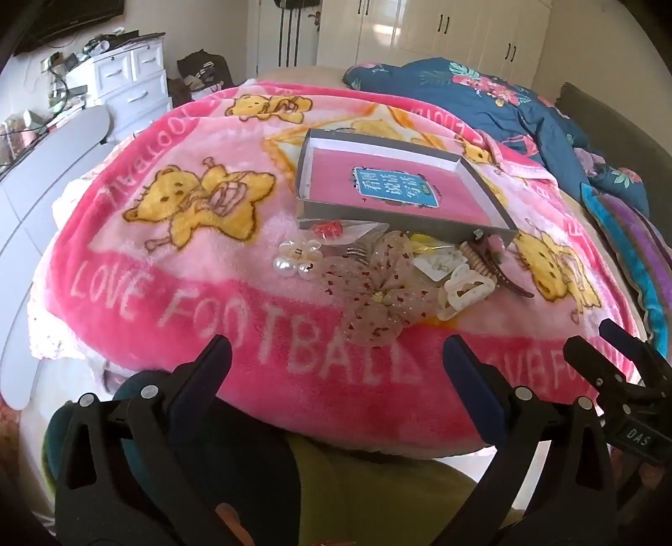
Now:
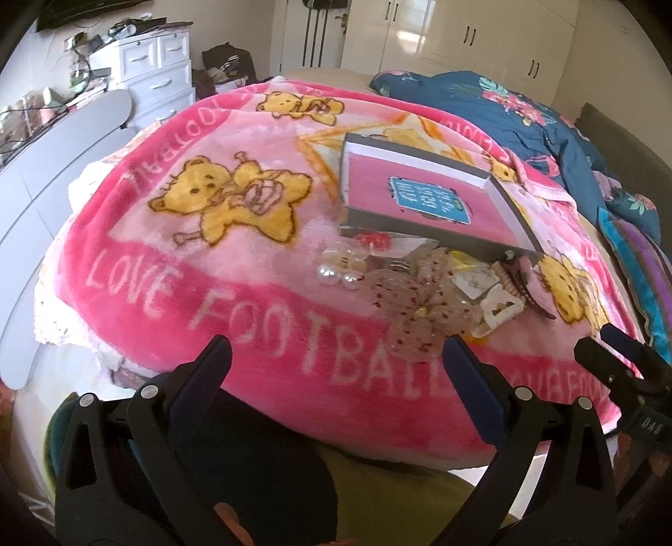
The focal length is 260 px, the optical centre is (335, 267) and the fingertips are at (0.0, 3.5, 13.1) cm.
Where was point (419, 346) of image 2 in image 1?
[372, 330]
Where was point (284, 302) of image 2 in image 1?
[242, 295]
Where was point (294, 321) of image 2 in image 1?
[250, 314]
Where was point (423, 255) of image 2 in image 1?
[375, 240]
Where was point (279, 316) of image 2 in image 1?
[237, 309]
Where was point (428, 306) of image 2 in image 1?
[384, 291]
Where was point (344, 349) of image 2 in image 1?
[300, 338]
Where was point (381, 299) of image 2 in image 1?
[332, 286]
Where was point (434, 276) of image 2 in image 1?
[389, 260]
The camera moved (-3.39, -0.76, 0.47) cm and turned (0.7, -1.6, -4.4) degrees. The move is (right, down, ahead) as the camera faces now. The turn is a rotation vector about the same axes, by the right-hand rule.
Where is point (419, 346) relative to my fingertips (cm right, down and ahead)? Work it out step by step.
In image 1: (372, 330)
Lens distortion: too large to triangulate
Depth: about 18.3 cm
Right of the camera: about 6.3 cm
Down from the camera: about 5.9 cm
Offset = (right, down, depth) - fingertips = (6.3, 5.9, 18.3) - (0.0, 3.5, 13.1) = (6.3, 2.4, 5.2) cm
Between the fingers? no
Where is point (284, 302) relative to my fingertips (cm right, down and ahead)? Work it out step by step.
In image 1: (242, 295)
Lens distortion: too large to triangulate
Depth: about 21.0 cm
Right of the camera = (x - centre x) * depth / focal length = (284 - 335) * 21.0 / 260 = -4.1 cm
Down from the camera = (y - centre y) * depth / focal length = (302 - 267) * 21.0 / 260 = 2.8 cm
Offset = (right, down, depth) - fingertips = (-4.1, 2.8, 21.0) - (0.0, 3.5, 13.1) = (-4.1, -0.7, 7.9) cm
Between the fingers? no
